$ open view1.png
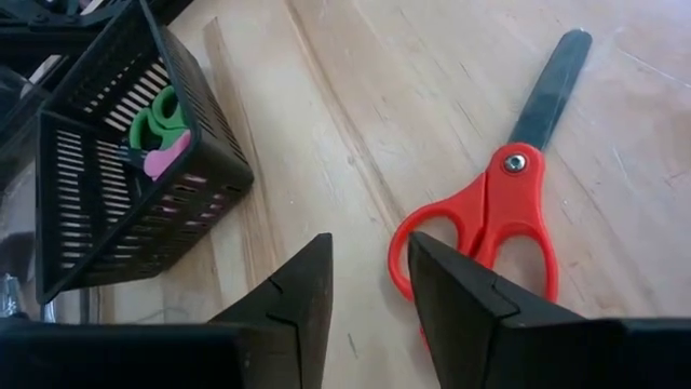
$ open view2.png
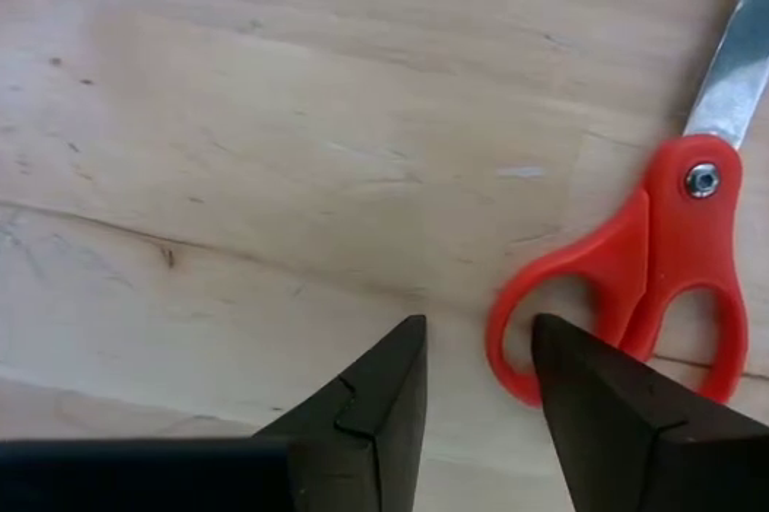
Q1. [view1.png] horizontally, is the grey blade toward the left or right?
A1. Right.

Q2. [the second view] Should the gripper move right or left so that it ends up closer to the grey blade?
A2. Right.

